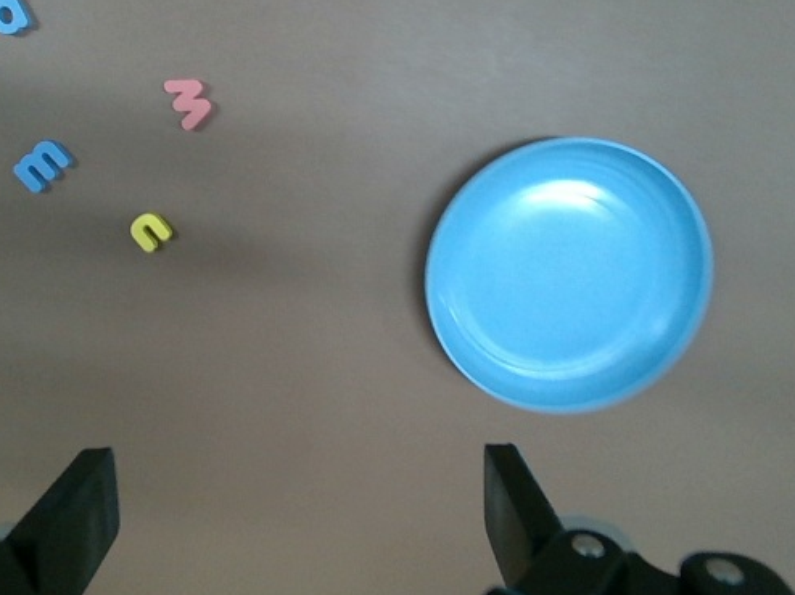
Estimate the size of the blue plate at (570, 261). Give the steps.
Actual span ≈ 19.8 cm
Opposite edges: (467, 376), (670, 173)
Span in pixels = sqrt((670 - 467)^2 + (376 - 173)^2) = 287 px
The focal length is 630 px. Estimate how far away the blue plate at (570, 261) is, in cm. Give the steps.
Depth = focal length * actual span / span in pixels = 630 * 19.8 / 287 = 43.5 cm
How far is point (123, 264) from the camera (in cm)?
45.5
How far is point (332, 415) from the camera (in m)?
0.475
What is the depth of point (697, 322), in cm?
43.3
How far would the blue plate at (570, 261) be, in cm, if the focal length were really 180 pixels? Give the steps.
Depth = focal length * actual span / span in pixels = 180 * 19.8 / 287 = 12.4 cm
